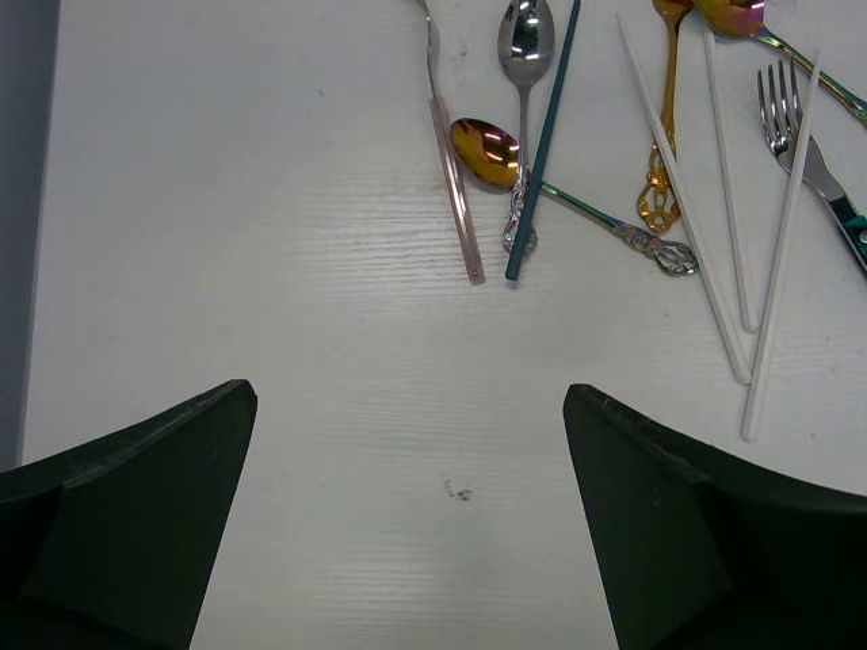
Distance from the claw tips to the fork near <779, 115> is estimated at 30.3 cm.
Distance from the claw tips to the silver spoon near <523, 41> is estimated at 26.1 cm.
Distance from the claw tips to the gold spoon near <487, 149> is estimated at 20.5 cm.
